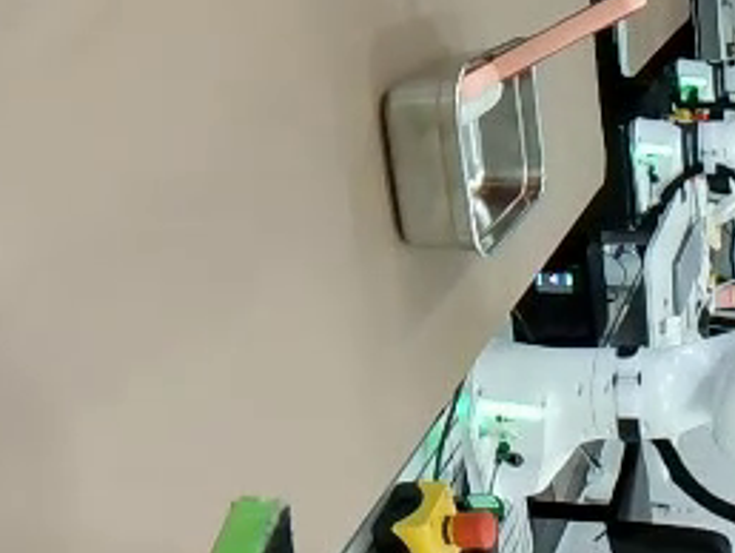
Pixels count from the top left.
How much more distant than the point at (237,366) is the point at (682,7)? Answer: Around 2277 mm, I think.
